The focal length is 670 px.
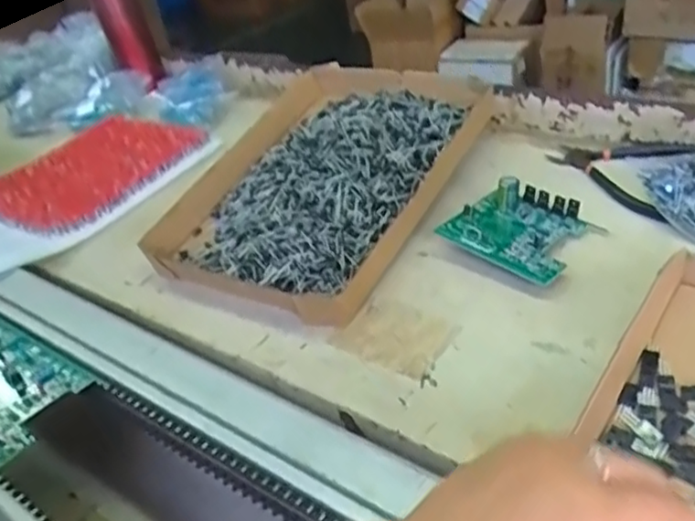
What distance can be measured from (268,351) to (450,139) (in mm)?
275

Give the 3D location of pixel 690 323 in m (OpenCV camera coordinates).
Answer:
(0.228, 0.042, 0.435)

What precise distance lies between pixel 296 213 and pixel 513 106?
0.27 meters

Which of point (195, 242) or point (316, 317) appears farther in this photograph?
point (195, 242)

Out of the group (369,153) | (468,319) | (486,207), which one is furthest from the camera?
(369,153)

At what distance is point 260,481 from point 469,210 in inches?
11.34

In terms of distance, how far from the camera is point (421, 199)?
0.60 metres

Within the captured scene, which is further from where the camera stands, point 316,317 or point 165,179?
point 165,179

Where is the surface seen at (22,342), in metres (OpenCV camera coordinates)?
(-0.284, 0.072, 0.597)

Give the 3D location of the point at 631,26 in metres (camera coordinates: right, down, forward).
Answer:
(1.071, -0.885, 2.475)

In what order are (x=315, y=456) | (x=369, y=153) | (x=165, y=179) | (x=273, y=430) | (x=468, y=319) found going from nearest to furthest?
1. (x=315, y=456)
2. (x=273, y=430)
3. (x=468, y=319)
4. (x=369, y=153)
5. (x=165, y=179)

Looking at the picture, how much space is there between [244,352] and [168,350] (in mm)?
65

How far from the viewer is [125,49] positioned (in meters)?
1.06

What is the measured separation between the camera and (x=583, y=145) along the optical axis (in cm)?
66.5

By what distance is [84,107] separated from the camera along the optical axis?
1013 mm

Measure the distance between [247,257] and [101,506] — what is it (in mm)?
244

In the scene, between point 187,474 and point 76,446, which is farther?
point 187,474

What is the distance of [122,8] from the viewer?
102.1 cm

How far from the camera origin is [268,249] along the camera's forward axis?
59.1 cm

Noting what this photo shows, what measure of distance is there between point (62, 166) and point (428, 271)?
62.2cm

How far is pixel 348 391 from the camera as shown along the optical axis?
47.5cm

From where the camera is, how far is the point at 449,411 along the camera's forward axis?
1.457ft

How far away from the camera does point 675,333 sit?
43.2 cm
